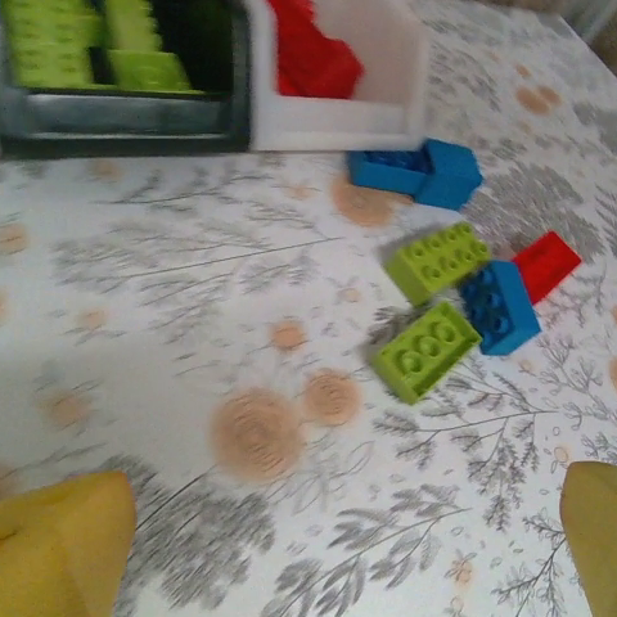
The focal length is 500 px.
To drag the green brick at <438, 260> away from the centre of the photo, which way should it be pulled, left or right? right
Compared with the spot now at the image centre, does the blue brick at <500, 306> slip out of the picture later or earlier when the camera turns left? earlier
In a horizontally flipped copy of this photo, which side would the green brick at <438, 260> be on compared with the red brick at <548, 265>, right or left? right
